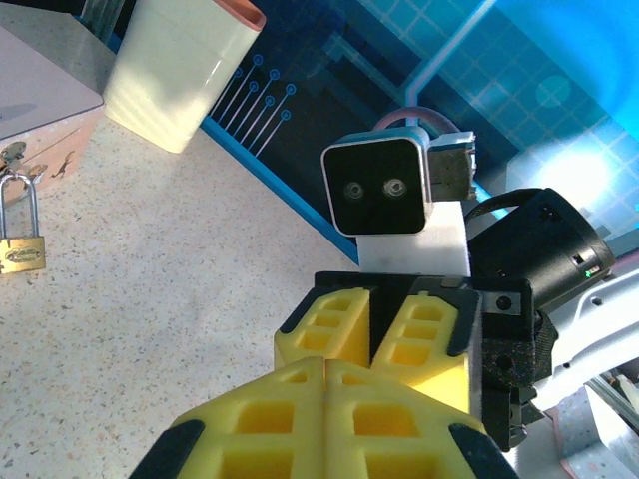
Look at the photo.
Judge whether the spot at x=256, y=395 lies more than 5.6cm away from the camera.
yes
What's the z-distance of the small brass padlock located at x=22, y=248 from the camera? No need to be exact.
29cm
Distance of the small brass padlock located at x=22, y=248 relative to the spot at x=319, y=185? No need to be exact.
48cm
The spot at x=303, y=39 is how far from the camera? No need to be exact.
62cm
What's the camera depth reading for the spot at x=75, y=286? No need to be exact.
32cm
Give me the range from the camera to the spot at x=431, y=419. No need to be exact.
6cm
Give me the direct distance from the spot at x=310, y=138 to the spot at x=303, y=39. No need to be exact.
15cm
